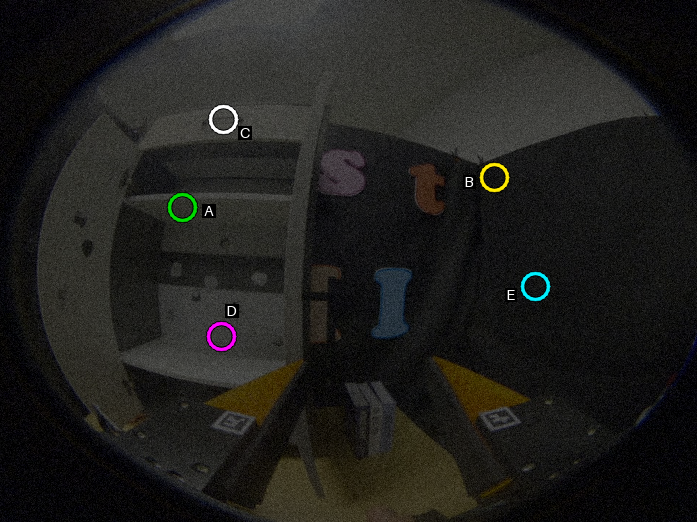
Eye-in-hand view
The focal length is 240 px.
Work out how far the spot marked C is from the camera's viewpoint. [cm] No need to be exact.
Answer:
41 cm.
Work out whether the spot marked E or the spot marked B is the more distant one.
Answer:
The spot marked B.
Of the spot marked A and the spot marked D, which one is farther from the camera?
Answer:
The spot marked D.
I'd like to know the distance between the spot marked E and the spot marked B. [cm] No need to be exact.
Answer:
59 cm.
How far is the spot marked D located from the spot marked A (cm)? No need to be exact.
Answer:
46 cm.
